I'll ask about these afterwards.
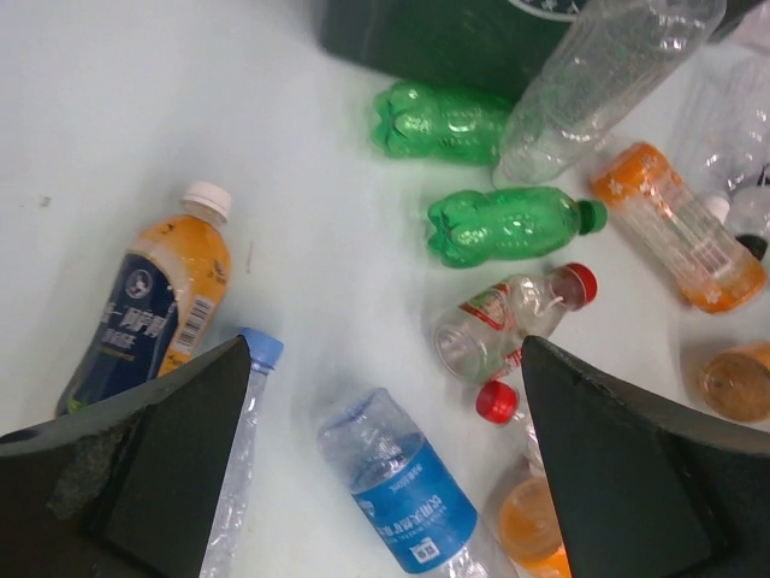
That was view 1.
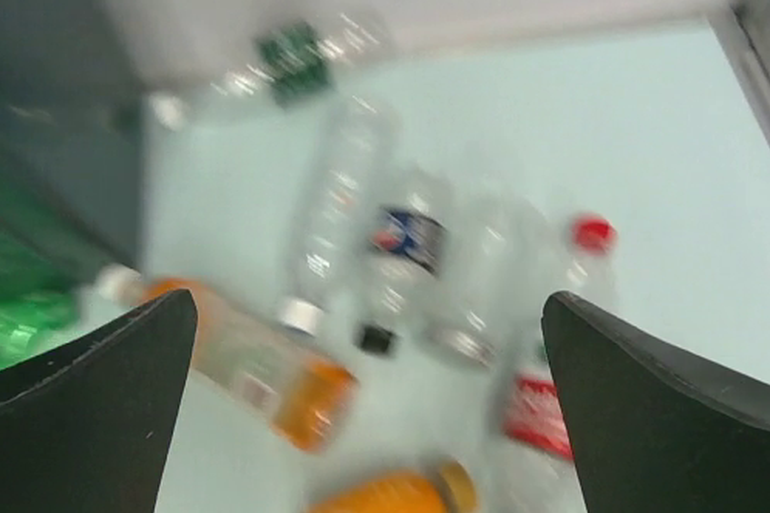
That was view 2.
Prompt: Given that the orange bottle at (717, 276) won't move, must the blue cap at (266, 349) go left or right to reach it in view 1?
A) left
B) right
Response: B)

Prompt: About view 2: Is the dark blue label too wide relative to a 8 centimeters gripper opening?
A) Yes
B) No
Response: B)

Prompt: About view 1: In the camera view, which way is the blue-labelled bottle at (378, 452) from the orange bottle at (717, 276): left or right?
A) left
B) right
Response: A)

